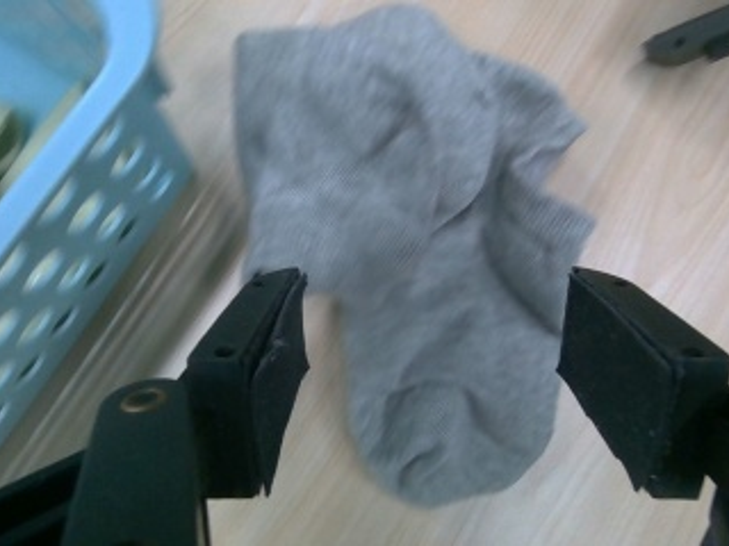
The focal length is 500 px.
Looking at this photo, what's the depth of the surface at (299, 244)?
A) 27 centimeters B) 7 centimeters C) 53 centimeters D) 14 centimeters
D
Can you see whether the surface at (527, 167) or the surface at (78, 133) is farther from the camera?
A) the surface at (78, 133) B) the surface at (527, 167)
B
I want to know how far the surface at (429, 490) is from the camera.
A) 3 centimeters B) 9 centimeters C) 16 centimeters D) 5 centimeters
C
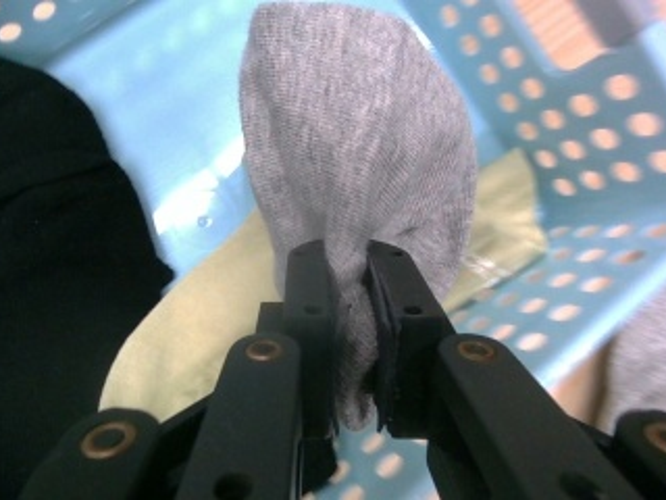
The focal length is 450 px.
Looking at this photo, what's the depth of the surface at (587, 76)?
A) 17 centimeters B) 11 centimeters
A
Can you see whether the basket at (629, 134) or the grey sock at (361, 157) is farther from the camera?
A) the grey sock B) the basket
B
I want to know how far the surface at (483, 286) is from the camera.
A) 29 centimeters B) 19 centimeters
B
